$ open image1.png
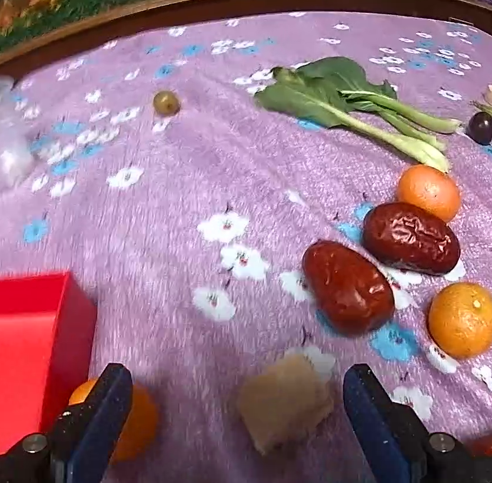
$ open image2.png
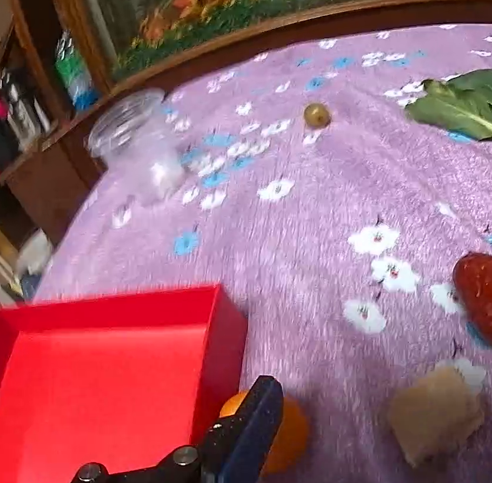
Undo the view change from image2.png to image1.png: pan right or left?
Left
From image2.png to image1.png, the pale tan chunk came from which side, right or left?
Right
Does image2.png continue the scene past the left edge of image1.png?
Yes
